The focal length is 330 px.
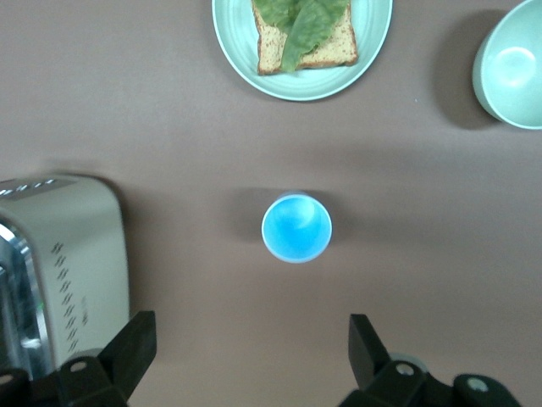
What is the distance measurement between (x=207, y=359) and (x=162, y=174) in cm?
29.0

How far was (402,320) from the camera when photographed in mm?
479

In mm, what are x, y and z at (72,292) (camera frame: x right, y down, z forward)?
(-203, 86, 328)

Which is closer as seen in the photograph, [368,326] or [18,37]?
[368,326]

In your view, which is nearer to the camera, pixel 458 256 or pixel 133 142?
pixel 133 142

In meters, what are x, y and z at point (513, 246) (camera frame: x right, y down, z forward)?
(0.331, 0.054, 0.448)

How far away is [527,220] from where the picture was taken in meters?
0.439

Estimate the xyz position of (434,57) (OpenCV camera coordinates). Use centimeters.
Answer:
(19.4, -18.1, 39.3)

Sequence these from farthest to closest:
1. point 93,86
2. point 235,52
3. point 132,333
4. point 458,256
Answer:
point 458,256 > point 93,86 > point 235,52 > point 132,333

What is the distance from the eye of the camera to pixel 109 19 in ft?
1.279

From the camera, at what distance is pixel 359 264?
45.9cm

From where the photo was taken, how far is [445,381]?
1.650 ft

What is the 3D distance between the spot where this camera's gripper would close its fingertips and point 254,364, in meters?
0.383

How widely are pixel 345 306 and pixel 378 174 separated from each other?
0.196m

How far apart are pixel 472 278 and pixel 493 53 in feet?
0.958

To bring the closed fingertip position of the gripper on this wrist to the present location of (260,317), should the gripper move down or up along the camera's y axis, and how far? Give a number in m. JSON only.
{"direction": "down", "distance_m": 0.100}

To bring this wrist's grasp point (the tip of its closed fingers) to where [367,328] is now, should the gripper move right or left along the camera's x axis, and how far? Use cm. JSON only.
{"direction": "right", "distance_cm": 4.8}

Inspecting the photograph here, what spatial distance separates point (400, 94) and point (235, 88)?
206mm

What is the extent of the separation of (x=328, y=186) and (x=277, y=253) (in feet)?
0.392

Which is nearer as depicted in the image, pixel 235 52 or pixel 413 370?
pixel 413 370

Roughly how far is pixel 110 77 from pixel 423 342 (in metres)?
0.567

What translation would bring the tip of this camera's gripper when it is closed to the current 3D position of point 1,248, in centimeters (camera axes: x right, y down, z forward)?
(-21.7, -2.7, 10.8)

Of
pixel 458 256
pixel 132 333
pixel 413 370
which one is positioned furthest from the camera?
pixel 458 256

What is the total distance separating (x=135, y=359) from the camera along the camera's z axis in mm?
129

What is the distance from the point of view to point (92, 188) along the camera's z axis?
39.3cm

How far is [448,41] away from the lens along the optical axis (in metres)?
0.388

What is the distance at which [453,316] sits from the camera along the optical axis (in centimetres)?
47.6
